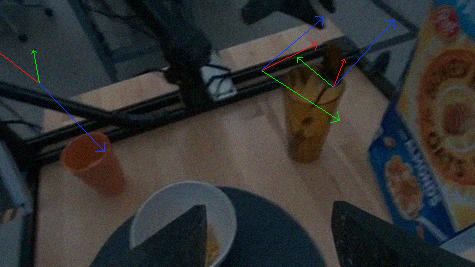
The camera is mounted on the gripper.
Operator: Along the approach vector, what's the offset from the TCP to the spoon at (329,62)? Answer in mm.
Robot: 361 millimetres
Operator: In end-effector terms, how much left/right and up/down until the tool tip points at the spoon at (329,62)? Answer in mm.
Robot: 121 millimetres right; 45 millimetres up
